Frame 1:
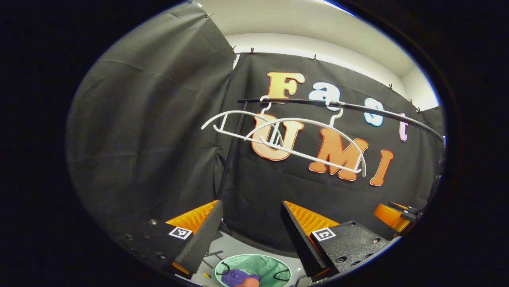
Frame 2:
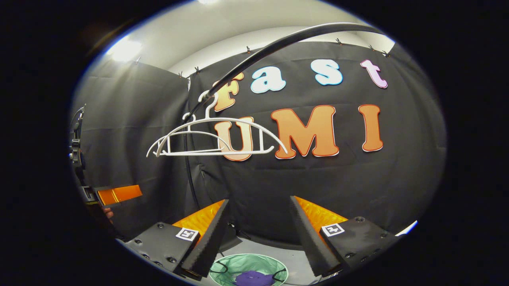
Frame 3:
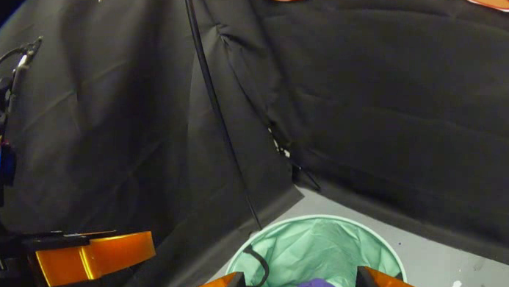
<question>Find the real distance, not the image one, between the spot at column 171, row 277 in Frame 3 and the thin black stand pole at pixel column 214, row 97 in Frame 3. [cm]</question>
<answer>Roughly 109.2 centimetres.</answer>
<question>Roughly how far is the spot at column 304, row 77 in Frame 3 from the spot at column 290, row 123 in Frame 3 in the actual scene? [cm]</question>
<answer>Approximately 30.8 centimetres.</answer>
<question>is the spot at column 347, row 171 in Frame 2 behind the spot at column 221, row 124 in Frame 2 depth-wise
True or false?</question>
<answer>false</answer>
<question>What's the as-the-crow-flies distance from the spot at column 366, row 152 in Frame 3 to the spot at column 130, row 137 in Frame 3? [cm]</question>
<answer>It comes to 98.3 centimetres.</answer>
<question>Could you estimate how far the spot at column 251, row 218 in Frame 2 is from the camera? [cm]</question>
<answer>It's 97.1 centimetres away.</answer>
